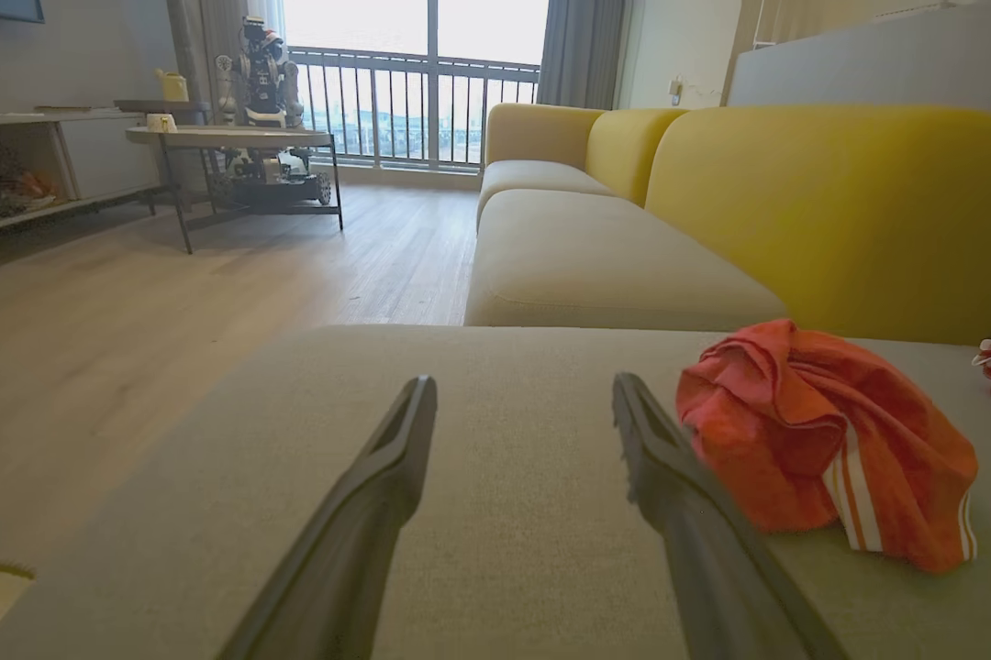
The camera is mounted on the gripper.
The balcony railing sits 11.5 feet from the camera.
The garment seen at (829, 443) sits 0.8 feet from the camera.
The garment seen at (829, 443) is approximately 0.4 feet in width.
